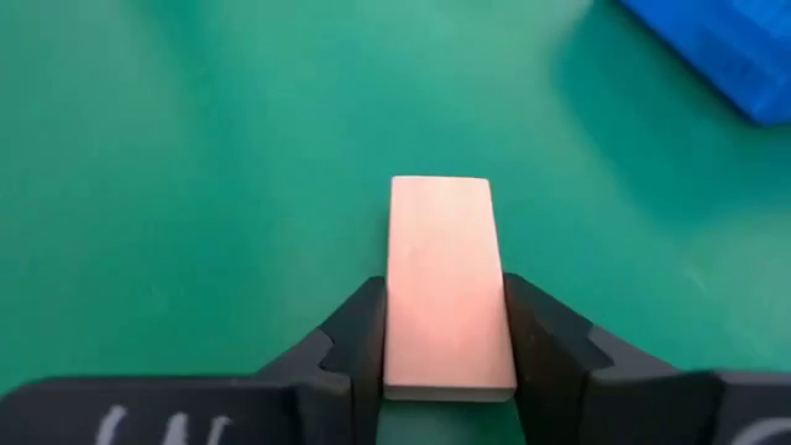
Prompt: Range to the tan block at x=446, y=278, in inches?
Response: 3.8 inches

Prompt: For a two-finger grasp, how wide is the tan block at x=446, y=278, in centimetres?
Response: 2.8 centimetres

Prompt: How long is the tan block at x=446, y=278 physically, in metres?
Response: 0.058 metres

